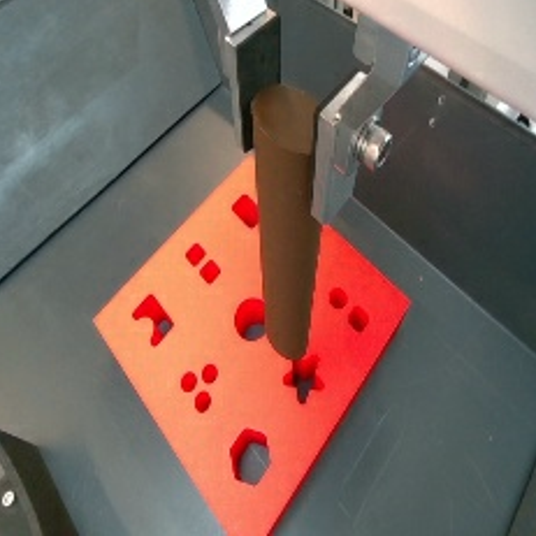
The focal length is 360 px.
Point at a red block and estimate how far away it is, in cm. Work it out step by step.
Position in the image: (203, 363)
Edge pixels: (150, 260), (332, 429)
Size in the image = √((332 − 150)² + (429 − 260)²) = 248 px
Physical size ≈ 22.7 cm
Depth = focal length × physical size ÷ size in the image = 360 × 22.7 ÷ 248 = 33.0 cm
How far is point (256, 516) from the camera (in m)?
0.288
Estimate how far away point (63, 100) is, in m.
0.479
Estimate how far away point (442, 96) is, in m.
0.356
